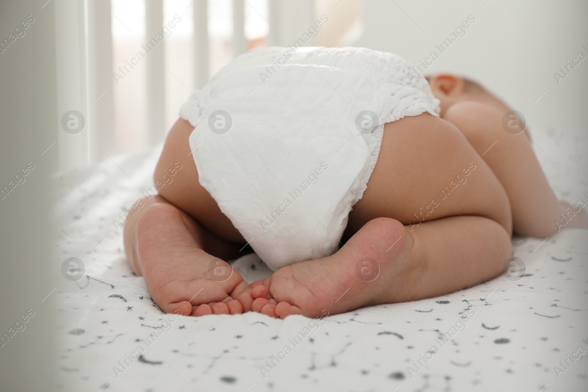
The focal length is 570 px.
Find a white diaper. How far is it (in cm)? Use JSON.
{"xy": [298, 140], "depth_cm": 35.7}
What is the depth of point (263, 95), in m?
0.377
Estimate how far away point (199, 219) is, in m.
0.421
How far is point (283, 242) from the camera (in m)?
0.370
